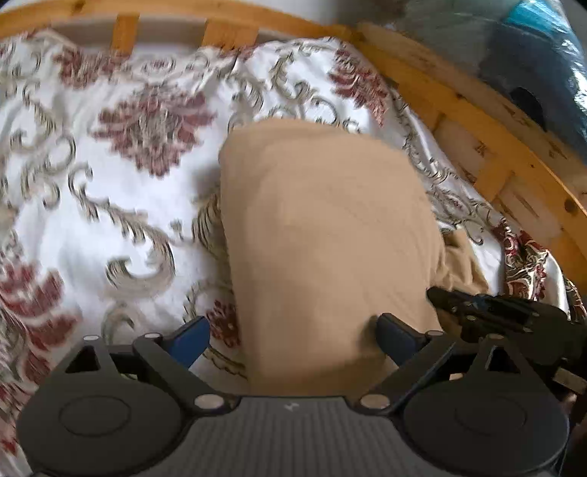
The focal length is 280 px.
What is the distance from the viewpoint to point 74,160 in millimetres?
238

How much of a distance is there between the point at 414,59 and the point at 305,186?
0.584 m

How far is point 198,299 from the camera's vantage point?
0.207 meters

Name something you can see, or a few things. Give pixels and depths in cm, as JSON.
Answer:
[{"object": "wooden bed rail", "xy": [480, 113], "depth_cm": 41.5}, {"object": "tan garment", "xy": [328, 223], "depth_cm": 16.0}, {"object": "floral bedspread", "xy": [99, 216], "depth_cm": 22.3}]

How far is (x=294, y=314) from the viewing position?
13.4 centimetres

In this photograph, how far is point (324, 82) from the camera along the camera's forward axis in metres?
0.454

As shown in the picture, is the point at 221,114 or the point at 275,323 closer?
the point at 275,323

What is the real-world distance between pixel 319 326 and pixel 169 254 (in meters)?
0.157

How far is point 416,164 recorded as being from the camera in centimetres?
47.1

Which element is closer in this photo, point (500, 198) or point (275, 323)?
point (275, 323)

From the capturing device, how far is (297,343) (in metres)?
0.129

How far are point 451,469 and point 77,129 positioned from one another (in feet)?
1.396

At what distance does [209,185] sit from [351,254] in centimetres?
20.1

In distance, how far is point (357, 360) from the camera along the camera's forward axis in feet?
0.422

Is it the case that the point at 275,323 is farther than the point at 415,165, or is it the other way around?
the point at 415,165

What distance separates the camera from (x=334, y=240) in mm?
155

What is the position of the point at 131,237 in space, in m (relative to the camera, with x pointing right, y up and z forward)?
(-0.145, 0.002, 0.224)

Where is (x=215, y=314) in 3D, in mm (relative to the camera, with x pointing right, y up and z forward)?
(-59, -57, 203)
